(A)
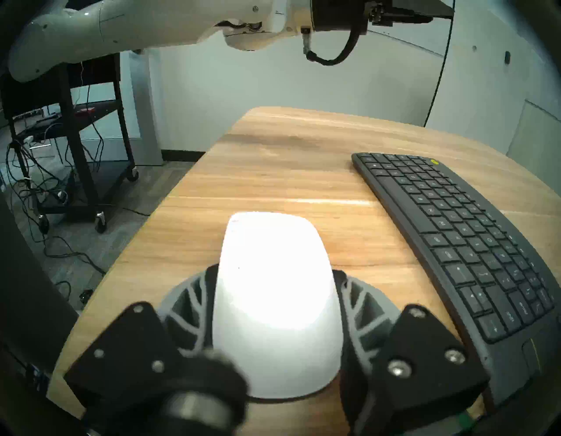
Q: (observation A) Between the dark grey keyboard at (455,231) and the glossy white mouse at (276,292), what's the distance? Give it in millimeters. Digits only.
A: 153
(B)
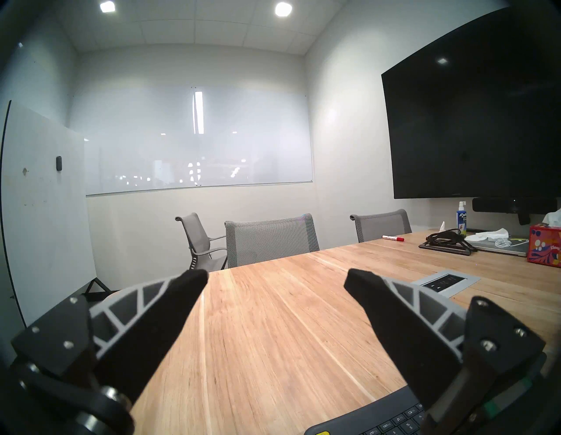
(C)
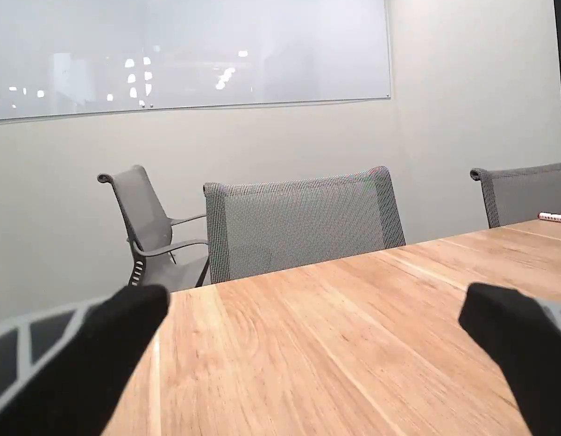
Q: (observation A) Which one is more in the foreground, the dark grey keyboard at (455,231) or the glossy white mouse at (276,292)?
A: glossy white mouse
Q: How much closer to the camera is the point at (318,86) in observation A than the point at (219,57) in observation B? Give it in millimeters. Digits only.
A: 846
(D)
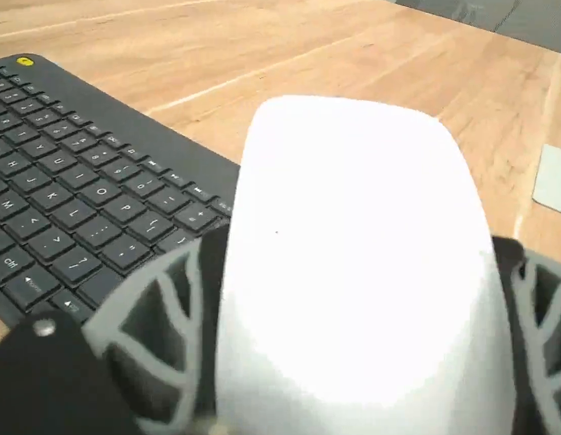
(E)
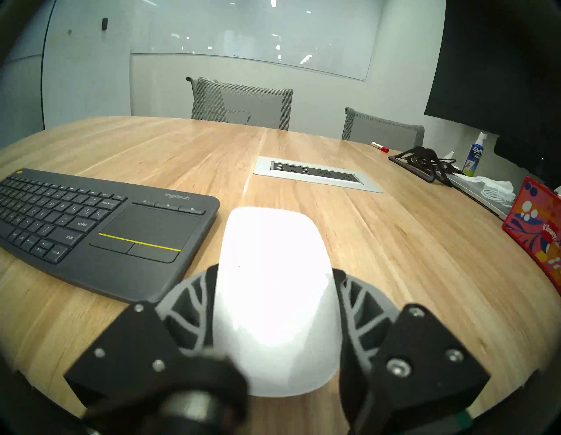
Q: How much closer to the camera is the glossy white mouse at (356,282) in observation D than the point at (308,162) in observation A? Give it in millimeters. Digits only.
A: 173
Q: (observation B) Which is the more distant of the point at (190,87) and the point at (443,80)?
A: point at (190,87)
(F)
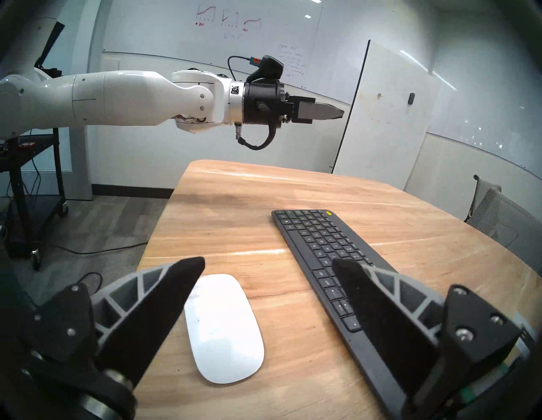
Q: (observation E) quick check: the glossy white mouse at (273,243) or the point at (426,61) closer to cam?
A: glossy white mouse at (273,243)
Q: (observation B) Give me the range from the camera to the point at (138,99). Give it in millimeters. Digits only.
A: 2214
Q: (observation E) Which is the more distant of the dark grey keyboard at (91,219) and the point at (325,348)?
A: dark grey keyboard at (91,219)
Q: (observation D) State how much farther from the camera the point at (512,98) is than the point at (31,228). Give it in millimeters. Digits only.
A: 297
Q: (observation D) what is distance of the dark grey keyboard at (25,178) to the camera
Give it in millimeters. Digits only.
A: 251
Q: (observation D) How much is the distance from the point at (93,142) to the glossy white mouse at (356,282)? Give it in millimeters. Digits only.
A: 226
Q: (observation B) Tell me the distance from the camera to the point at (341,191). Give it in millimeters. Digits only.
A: 2365
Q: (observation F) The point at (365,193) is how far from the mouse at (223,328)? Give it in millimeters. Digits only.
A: 701
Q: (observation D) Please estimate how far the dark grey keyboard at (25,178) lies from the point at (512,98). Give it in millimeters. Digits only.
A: 490
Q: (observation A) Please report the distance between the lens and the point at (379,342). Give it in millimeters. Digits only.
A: 73
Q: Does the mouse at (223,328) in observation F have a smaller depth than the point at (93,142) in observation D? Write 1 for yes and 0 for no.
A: 1
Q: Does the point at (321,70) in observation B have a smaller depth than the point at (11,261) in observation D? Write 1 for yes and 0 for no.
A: 0
